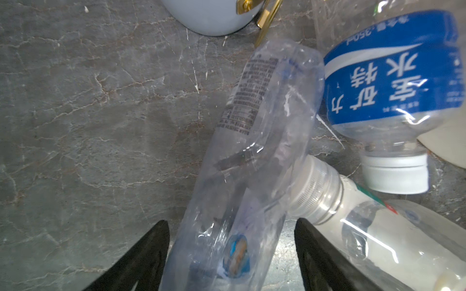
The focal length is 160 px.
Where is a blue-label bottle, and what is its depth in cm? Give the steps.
Location: (388, 75)
Endpoints: (384, 20), (409, 194)
Size in the image = sqrt((409 - 384)^2 + (194 - 20)^2) = 176 px
True size ≈ 9.2 cm
Distance from the camera = focal length * true size / size in the image = 160 * 9.2 / 176 = 8.4 cm
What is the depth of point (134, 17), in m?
0.128
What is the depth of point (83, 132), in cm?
12.1
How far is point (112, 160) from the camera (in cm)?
12.2
